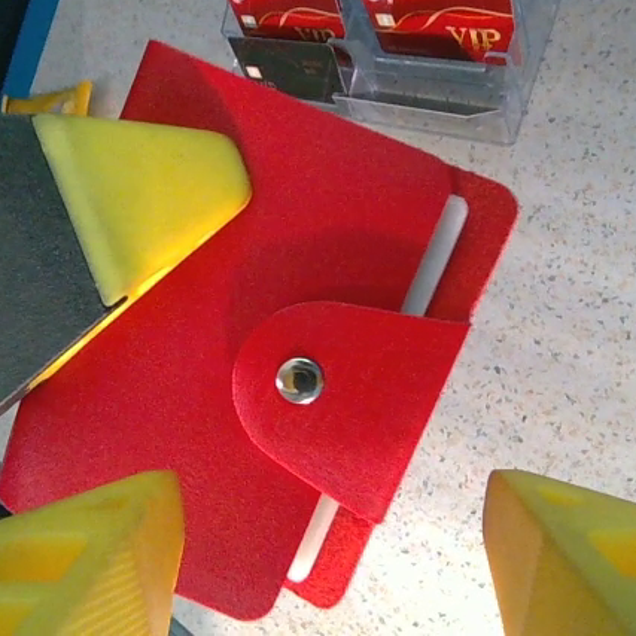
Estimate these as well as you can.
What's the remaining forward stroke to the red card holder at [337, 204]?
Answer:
48 millimetres
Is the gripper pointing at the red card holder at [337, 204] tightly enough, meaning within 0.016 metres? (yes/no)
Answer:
no
